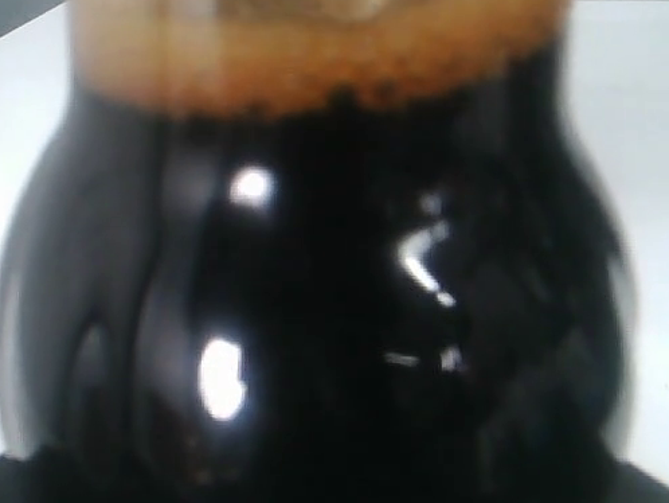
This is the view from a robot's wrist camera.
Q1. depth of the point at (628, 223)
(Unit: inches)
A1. About 12.4 inches from the camera.

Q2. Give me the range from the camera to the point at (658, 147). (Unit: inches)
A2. I'd say 14.3 inches.

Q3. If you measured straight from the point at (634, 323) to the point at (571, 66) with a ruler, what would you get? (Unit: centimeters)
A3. Roughly 25.0 centimeters.

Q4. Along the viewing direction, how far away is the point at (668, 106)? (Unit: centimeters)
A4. 39.8 centimeters or so.

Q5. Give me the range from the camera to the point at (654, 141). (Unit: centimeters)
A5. That's 37.0 centimeters.

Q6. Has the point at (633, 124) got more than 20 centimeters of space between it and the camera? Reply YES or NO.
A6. YES

